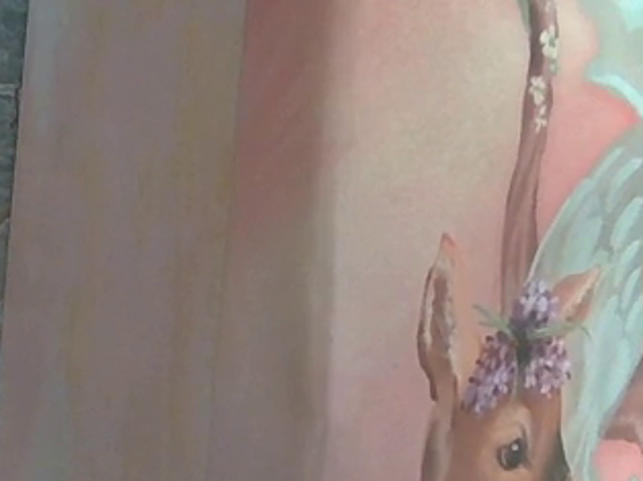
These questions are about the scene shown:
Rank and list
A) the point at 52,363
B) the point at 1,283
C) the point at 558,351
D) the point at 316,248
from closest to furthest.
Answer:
the point at 316,248, the point at 558,351, the point at 52,363, the point at 1,283

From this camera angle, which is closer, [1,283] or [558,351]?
[558,351]

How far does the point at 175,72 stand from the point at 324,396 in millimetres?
42

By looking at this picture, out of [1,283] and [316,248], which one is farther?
[1,283]

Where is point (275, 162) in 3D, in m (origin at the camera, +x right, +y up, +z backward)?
(-0.004, 0.007, -0.075)

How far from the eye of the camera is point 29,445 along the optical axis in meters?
0.118

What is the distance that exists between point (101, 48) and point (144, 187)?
0.026m

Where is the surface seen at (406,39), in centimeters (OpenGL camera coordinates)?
(0.8, 1.8, -7.7)

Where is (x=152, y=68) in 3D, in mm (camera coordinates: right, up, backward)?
(-20, 20, -96)

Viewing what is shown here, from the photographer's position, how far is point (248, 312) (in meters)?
0.075

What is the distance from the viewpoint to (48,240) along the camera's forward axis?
11.9 centimetres

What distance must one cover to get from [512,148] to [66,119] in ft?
0.214

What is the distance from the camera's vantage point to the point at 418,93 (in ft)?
0.255

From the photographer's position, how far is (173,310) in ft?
0.286

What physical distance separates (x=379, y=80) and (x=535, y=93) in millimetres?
21

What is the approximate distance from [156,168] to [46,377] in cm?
4.2

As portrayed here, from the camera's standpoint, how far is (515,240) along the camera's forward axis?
0.086 metres

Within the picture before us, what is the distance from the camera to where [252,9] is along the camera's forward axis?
0.079 m

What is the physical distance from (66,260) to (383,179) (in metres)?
0.057

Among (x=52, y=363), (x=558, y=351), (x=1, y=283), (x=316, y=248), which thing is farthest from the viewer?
(x=1, y=283)

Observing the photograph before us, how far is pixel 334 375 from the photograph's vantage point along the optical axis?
0.071 m

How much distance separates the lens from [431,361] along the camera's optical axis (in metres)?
0.079

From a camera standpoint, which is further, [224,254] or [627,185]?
[627,185]
